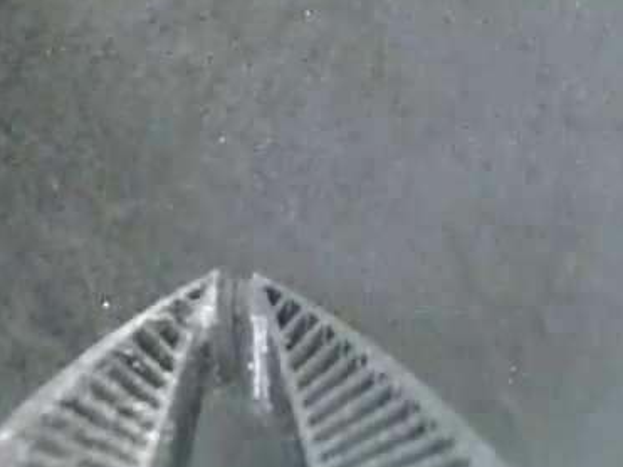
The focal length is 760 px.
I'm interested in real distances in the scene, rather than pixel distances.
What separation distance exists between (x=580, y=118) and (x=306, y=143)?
8.6cm

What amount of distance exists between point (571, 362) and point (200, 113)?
0.11 meters

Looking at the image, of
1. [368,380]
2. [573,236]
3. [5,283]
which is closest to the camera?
[368,380]

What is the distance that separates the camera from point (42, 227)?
0.15m

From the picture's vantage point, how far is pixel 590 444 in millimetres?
195

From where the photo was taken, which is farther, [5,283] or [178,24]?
[178,24]

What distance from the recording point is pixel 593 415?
198 millimetres

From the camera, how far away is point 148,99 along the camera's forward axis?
0.554 feet

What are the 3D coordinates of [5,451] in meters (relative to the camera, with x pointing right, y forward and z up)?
(-0.035, 0.090, -0.025)

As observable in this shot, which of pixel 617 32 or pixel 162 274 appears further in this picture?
pixel 617 32

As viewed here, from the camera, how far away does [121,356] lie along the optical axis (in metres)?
0.11

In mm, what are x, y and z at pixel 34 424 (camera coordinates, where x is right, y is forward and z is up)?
(-33, 93, -23)

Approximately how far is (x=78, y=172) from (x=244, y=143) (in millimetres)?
38

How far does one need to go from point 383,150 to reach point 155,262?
6.4 cm

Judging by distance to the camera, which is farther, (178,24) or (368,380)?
(178,24)

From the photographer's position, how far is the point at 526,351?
19.4cm

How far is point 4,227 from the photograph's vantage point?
0.500 ft

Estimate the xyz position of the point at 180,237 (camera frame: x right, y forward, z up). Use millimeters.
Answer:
(-28, 165, -1)

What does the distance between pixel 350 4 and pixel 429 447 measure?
13.2cm

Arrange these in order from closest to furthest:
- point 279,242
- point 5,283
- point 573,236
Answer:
1. point 5,283
2. point 279,242
3. point 573,236

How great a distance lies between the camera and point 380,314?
18.0cm

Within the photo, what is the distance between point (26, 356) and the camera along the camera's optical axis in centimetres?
14.9

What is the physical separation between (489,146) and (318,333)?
0.10 metres
